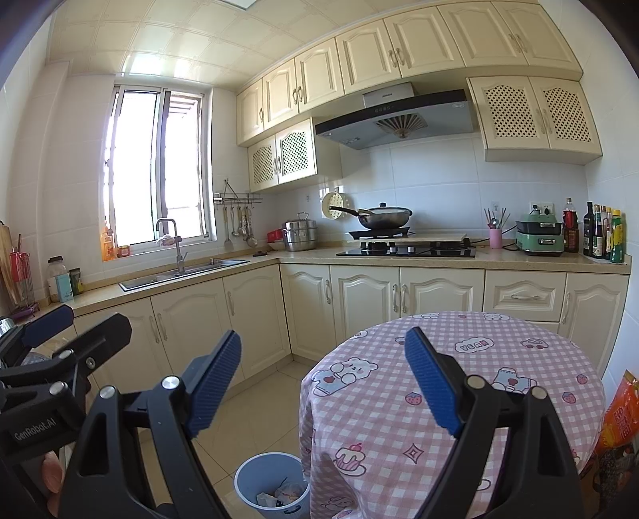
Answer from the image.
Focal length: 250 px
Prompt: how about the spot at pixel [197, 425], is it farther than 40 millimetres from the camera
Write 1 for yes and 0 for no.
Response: 1

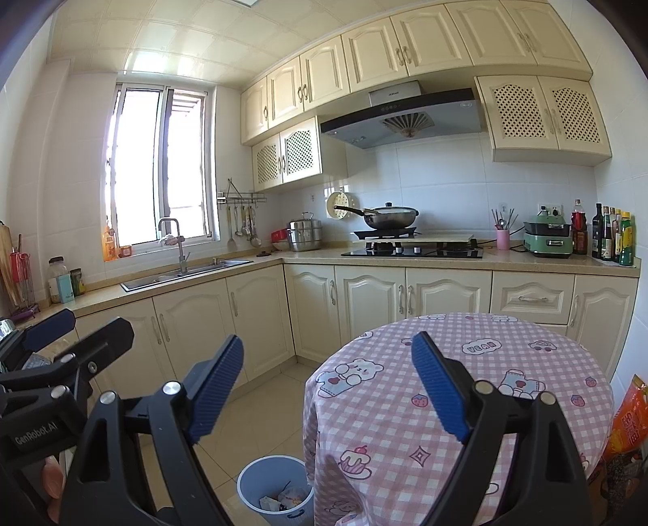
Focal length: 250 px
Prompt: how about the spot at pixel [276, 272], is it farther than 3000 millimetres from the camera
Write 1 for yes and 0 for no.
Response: 0

